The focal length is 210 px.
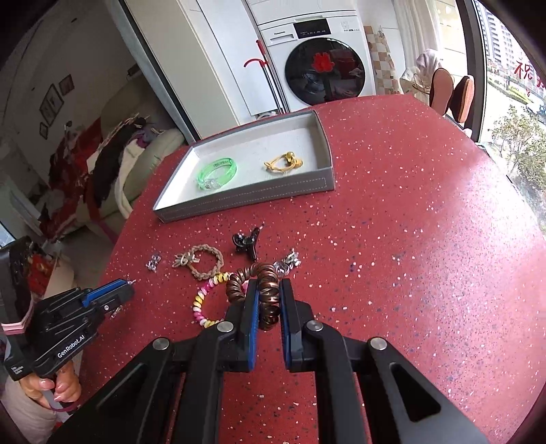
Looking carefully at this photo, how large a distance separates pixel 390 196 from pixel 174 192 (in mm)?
364

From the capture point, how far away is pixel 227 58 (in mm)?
949

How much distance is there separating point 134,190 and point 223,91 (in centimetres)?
71.1

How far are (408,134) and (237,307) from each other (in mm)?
389

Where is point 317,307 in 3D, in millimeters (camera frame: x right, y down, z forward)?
(46, 67, 179)

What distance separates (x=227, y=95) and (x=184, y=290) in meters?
1.060

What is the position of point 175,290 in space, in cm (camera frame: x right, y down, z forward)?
(-11.8, 7.4, 24.5)

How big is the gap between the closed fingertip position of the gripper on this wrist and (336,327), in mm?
81

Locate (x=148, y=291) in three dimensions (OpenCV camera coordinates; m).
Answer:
(-0.172, 0.084, 0.261)

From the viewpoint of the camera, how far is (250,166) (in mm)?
349

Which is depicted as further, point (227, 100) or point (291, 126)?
point (227, 100)

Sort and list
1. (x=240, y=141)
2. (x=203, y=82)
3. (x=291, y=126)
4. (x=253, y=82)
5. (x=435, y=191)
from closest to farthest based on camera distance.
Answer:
(x=435, y=191)
(x=291, y=126)
(x=240, y=141)
(x=203, y=82)
(x=253, y=82)

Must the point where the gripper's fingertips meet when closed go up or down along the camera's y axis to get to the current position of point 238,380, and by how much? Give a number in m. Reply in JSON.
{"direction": "down", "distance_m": 0.098}

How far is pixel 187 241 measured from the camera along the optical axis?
29.3cm

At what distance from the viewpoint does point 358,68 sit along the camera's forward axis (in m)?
0.879

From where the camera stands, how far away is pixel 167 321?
21.9 centimetres

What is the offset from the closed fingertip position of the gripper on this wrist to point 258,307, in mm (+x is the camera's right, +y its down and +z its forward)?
(-5, 0, -31)

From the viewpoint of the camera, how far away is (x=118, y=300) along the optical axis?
0.165 meters

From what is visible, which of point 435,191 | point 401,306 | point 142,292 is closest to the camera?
point 401,306

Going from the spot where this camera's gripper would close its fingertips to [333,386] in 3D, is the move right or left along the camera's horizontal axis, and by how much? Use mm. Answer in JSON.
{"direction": "right", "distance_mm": 17}

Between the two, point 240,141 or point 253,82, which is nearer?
point 240,141

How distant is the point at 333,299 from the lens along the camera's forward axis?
178mm

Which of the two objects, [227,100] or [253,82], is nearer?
[227,100]

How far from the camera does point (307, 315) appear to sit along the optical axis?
80mm

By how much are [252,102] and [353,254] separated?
137.1 centimetres

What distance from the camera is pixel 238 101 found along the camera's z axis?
43.67 inches

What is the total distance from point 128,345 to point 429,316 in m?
0.354
